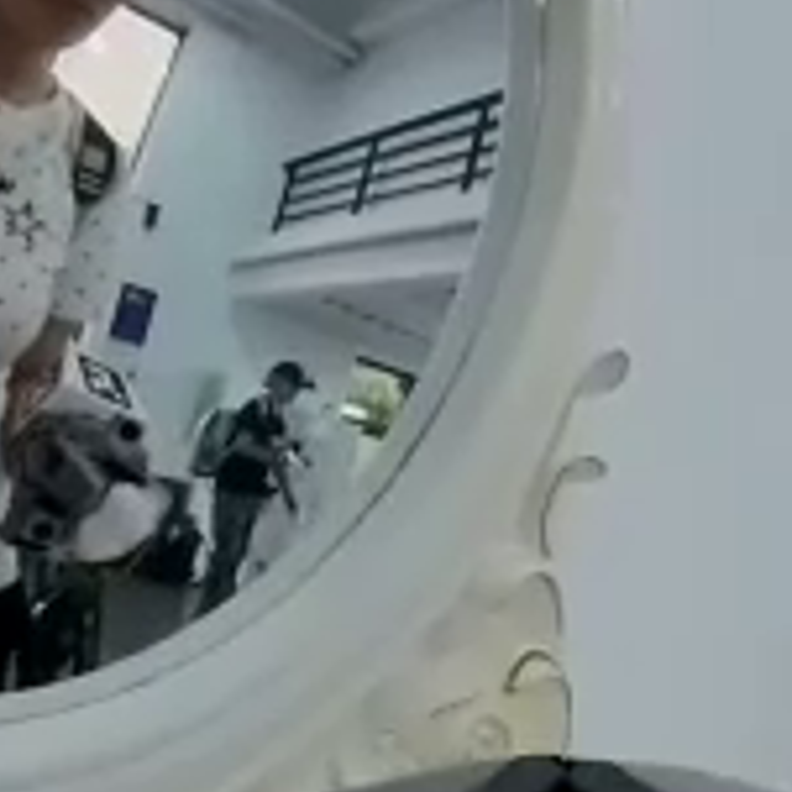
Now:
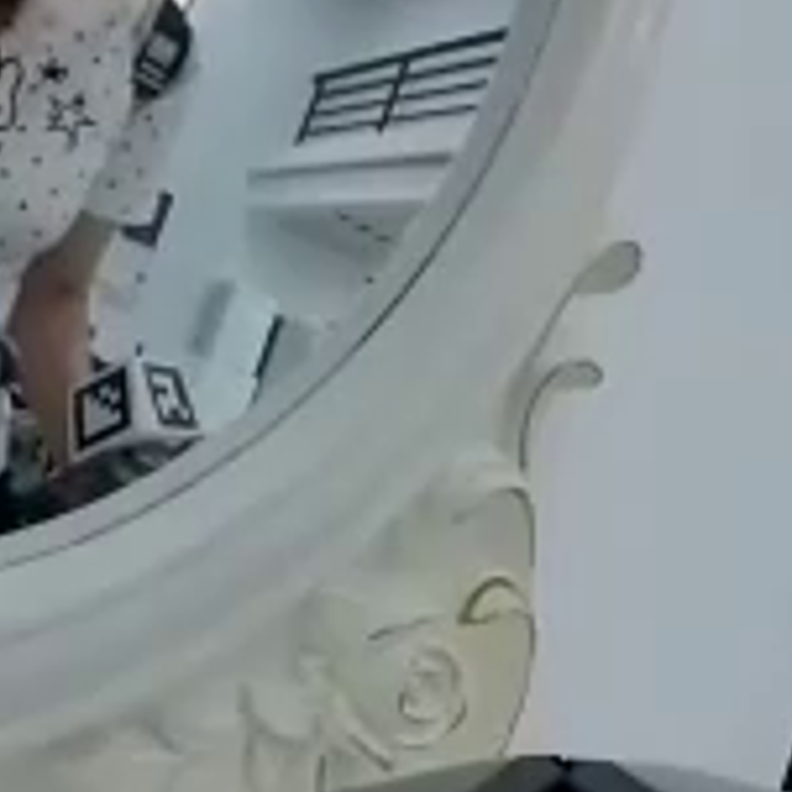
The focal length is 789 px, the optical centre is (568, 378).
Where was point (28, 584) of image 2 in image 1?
[143, 706]
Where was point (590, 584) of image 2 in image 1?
[611, 648]
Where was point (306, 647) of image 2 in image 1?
[379, 727]
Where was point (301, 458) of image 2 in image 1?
[356, 573]
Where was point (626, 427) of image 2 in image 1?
[629, 505]
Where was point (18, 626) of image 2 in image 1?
[145, 739]
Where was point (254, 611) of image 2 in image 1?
[333, 704]
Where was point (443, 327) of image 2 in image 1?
[466, 446]
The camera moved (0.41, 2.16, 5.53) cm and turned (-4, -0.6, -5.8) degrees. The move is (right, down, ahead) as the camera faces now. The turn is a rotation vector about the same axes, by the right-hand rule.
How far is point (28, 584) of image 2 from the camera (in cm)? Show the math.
Match in image 1: (143, 706)
Lens distortion: too large to triangulate
Estimated depth ≈ 21.3 cm
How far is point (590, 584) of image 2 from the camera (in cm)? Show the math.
Match in image 1: (611, 648)
Lens distortion: small
Corrected for the turn = (611, 648) rotated by (4, 0.6, 5.8) degrees = (594, 591)
Shift in y = 591 - 584 = 7 px, too small to triangulate
Estimated depth ≈ 42.2 cm
